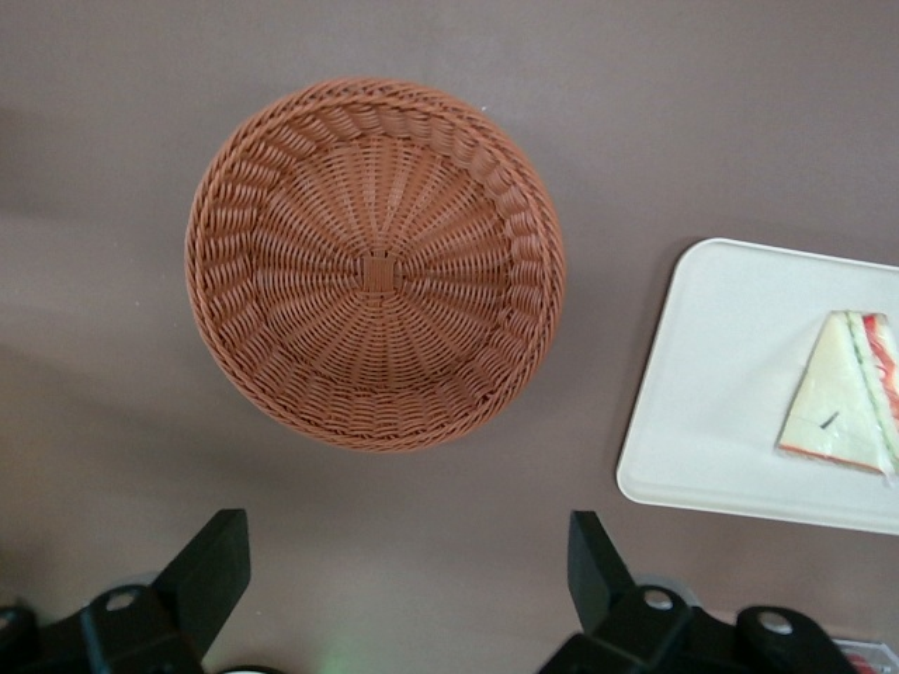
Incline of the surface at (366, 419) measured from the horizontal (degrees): 53 deg
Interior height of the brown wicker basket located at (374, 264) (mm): 47 mm
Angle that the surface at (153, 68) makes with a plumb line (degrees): 90 deg
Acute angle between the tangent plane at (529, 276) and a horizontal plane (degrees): 63 deg
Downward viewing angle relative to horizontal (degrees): 72 deg
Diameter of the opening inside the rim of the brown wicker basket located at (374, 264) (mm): 273 mm
